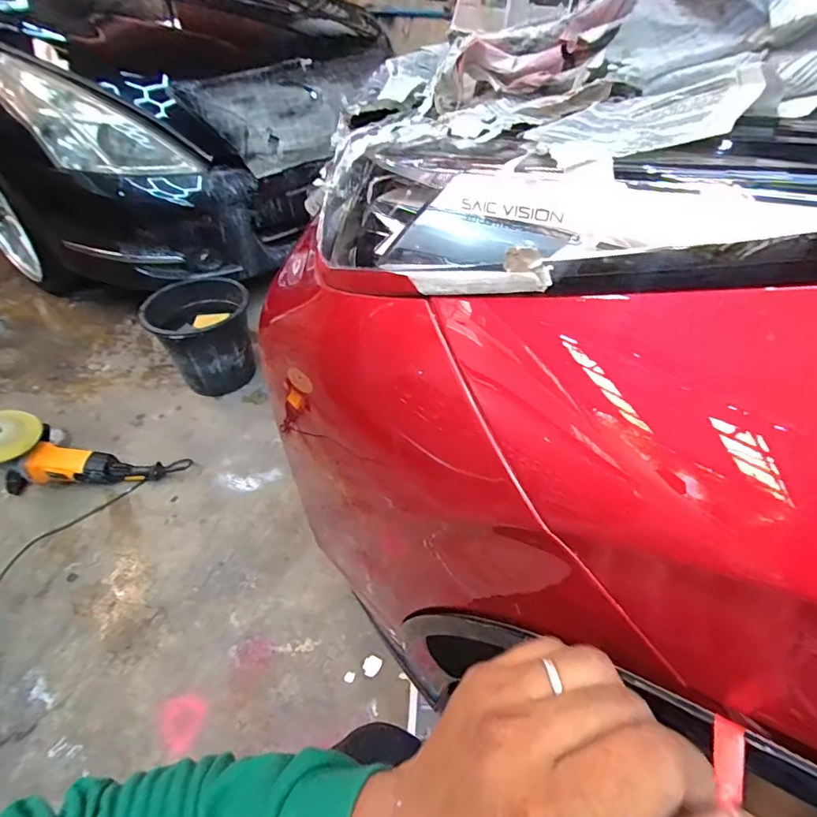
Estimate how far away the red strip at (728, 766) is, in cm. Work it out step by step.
Edges: (730, 720), (728, 813)
True span ≈ 3.7 cm
Span in pixels = √((730 − 728)² + (813 − 720)²) = 93 px
Focal length ≈ 480 px
Distance = focal length × true span ÷ span in pixels = 480 × 3.7 ÷ 93 = 19.1 cm
